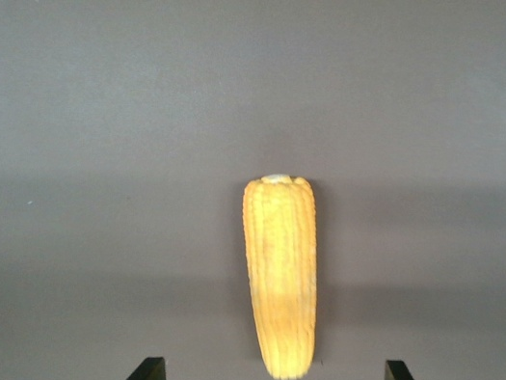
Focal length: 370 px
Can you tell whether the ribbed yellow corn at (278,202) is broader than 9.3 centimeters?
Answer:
No.
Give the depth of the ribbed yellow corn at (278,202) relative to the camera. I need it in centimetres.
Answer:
24.8
